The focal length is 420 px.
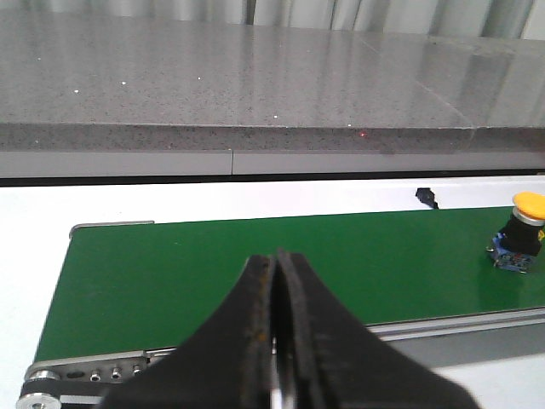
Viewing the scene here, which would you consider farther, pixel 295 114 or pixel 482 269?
pixel 295 114

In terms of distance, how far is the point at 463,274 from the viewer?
1.324 feet

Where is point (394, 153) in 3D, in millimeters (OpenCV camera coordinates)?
(191, -50, 659)

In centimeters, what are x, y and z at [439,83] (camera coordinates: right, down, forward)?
(32.5, -19.8, 82.0)

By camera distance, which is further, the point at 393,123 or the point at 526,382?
the point at 393,123

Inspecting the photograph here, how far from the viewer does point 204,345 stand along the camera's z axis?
0.234 feet

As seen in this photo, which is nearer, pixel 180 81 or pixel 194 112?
pixel 194 112

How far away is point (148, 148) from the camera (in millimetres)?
583

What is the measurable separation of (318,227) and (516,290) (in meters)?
0.193

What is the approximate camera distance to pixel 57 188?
583mm

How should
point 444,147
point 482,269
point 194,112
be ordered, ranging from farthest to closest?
point 444,147 > point 194,112 > point 482,269

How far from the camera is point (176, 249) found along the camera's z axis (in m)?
0.403

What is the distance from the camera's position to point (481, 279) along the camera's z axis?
0.400 m

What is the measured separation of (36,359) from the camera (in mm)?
297

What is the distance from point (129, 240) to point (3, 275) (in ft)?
0.508

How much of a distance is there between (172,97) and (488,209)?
1.534ft

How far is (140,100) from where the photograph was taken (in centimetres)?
62.7

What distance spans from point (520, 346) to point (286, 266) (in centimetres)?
40.5

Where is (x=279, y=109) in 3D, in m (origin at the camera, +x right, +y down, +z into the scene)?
(0.010, -0.118, 0.646)

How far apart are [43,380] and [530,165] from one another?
2.535 ft

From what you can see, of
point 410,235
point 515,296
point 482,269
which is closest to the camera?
point 515,296

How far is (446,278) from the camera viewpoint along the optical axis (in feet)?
1.304

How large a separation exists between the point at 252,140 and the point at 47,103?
29.1cm
